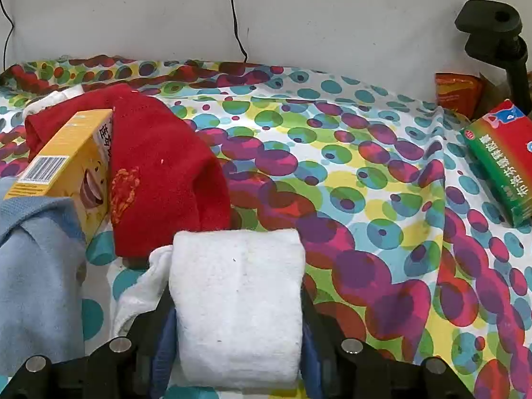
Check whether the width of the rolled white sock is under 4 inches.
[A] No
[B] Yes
B
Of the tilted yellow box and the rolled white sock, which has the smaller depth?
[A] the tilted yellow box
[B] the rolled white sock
B
